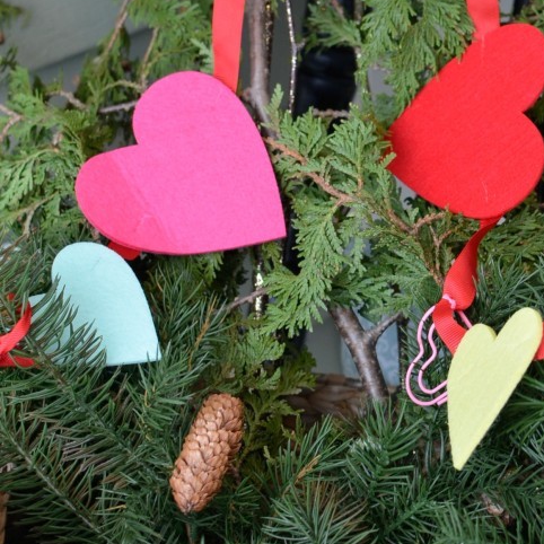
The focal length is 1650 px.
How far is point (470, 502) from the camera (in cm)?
81.5
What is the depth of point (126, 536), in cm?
78.6
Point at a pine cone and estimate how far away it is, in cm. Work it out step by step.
Position in the image: (207, 453)
Endpoints: (183, 511), (231, 394)
Size in pixels = sqrt((231 - 183)^2 + (511 - 394)^2) = 126 px
Real size: about 6.0 cm
Distance from the camera = focal length * real size / size in pixels = 1650 * 6.0 / 126 = 78.6 cm
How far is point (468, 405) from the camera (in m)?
0.759
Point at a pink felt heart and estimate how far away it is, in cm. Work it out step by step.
Position in the image: (184, 174)
Endpoints: (78, 201), (268, 155)
Size in pixels = sqrt((268 - 78)^2 + (201 - 155)^2) = 195 px
Real size: about 10.7 cm
Distance from the camera = focal length * real size / size in pixels = 1650 * 10.7 / 195 = 90.5 cm
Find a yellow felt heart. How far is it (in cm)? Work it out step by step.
Position in the image: (487, 377)
Endpoints: (452, 461), (524, 309)
Size in pixels = sqrt((524 - 452)^2 + (461 - 309)^2) = 168 px
Real size: about 7.7 cm
Distance from the camera = focal length * real size / size in pixels = 1650 * 7.7 / 168 = 75.6 cm
